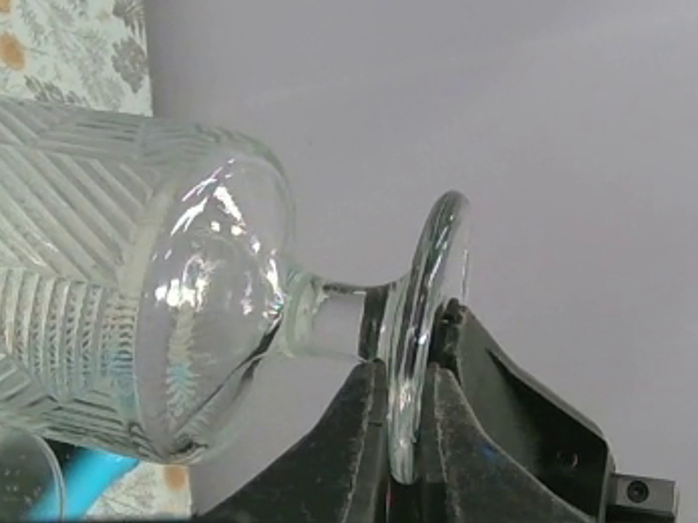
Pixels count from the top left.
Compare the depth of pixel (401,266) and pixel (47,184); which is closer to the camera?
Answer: I'd say pixel (47,184).
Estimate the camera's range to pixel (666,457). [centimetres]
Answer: 66.9 centimeters, roughly.
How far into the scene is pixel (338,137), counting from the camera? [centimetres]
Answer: It's 82.7 centimeters away.
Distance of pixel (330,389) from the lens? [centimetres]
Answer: Its depth is about 80.1 centimeters.
